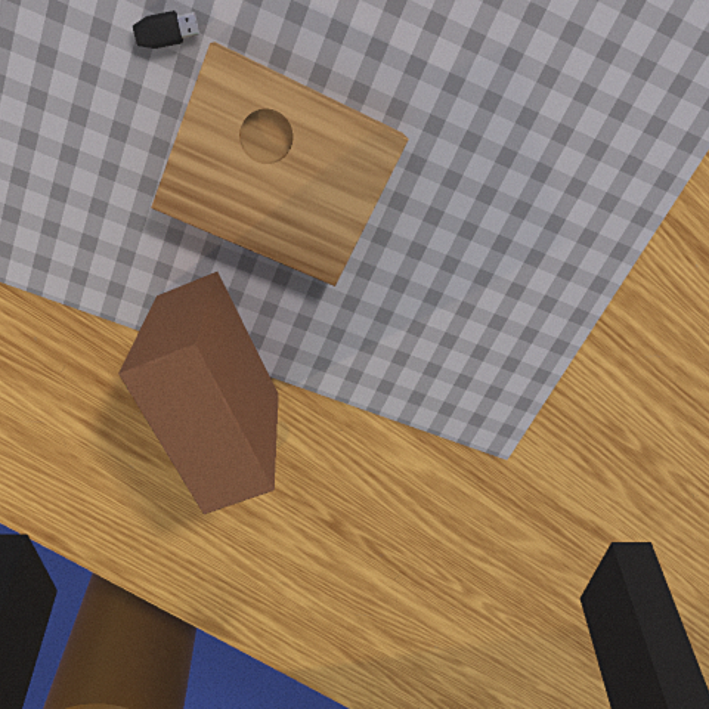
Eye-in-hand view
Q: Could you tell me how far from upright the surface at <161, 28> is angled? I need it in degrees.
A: about 89 degrees
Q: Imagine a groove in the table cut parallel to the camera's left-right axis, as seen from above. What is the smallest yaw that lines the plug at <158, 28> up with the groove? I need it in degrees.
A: about 8 degrees
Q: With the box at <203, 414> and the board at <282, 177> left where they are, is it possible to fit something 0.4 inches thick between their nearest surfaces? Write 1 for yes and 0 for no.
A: 1
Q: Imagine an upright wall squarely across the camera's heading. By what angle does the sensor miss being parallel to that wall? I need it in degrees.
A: about 63 degrees
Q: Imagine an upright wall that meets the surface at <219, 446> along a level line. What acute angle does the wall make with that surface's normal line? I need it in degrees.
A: about 0 degrees
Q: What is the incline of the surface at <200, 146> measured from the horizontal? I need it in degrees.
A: about 0 degrees
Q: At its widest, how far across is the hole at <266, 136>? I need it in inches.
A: about 0.8 inches
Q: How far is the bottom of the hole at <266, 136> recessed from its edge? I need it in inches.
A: about 0.2 inches
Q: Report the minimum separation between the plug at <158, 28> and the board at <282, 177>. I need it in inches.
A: about 0.2 inches
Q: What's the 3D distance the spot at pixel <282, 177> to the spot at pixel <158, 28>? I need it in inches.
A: about 2.8 inches
